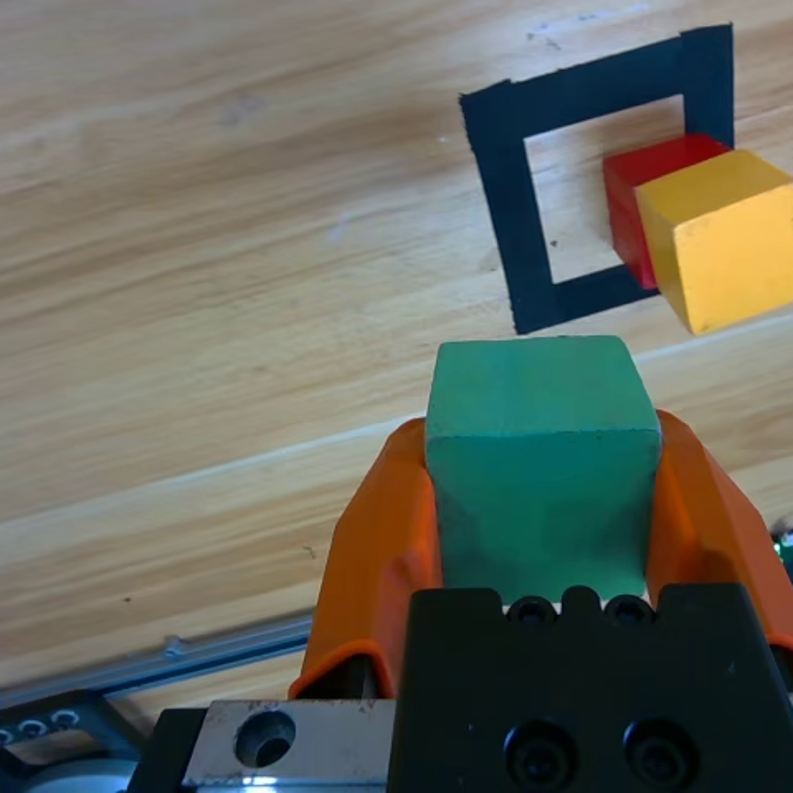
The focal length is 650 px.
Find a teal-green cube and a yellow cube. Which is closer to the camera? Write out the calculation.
Teal-green cube: pixel (542, 433), depth ≈ 11.6 cm
Yellow cube: pixel (722, 215), depth ≈ 18.9 cm
Compare the depths: 11.6 < 18.9
Answer: teal-green cube
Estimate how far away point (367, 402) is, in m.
0.305
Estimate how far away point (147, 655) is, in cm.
38.0
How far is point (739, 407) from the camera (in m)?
0.335
